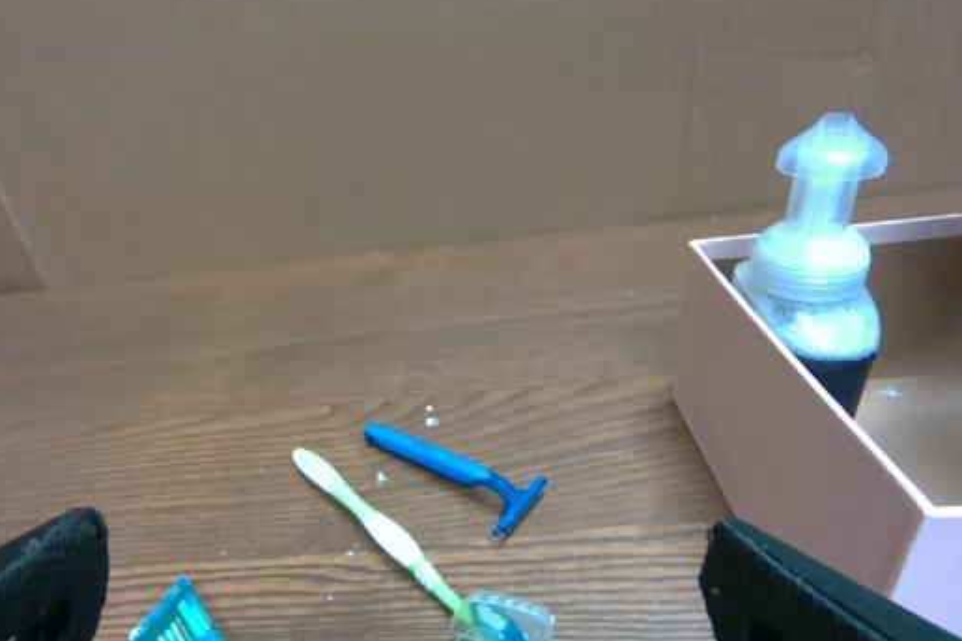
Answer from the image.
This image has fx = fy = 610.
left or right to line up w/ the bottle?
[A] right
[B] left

[A] right

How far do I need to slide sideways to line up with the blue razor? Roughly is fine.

Left by 10 mm.

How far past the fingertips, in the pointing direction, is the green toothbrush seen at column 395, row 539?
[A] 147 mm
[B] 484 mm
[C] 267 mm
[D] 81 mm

[A] 147 mm

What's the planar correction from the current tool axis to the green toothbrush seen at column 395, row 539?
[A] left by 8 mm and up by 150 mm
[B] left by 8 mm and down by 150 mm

[B] left by 8 mm and down by 150 mm

